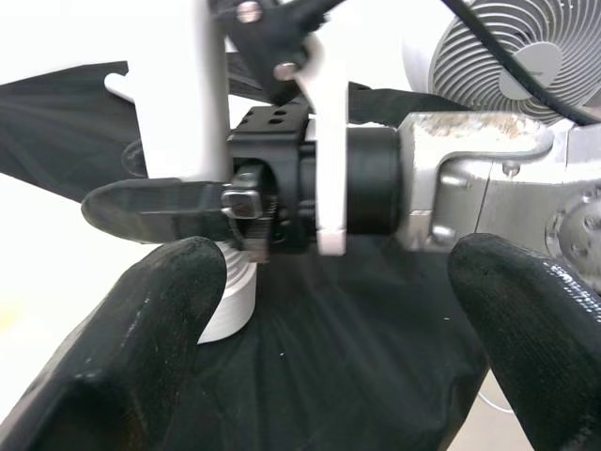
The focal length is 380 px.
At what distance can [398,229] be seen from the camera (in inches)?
5.56

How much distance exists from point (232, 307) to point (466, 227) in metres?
0.099

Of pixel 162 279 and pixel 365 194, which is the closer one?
pixel 162 279

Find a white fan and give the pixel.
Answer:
[539, 62]

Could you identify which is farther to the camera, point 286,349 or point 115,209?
point 286,349

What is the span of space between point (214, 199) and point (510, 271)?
0.085 metres

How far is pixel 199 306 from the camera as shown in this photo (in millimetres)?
83

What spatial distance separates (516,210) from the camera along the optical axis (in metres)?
0.125

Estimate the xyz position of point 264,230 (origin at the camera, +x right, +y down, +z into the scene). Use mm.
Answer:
(-13, 1, 125)

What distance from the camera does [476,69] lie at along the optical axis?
0.441 metres

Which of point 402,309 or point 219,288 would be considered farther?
point 402,309

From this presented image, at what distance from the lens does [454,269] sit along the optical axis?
0.319 feet

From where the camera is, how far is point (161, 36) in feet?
0.362

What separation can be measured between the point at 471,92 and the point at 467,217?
39.2 cm

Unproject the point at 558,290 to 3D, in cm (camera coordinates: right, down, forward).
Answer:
(4.4, 1.1, 6.5)

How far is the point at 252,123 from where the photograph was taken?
0.445ft

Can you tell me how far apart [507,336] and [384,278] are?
5.48 inches

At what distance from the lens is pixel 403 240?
141mm
